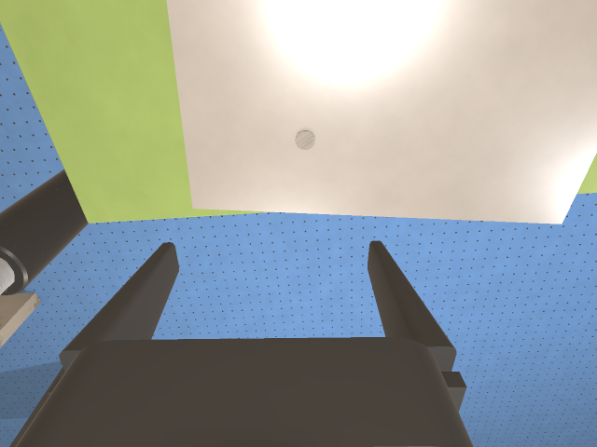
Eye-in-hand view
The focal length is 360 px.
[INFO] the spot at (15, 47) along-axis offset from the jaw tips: 24.0cm.
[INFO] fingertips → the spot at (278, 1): 25.7cm.
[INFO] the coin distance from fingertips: 23.6cm.
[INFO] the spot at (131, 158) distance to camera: 39.3cm.
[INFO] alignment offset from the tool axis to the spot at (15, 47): 24.9cm to the left / 7.6cm up.
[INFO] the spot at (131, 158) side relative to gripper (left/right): Left.
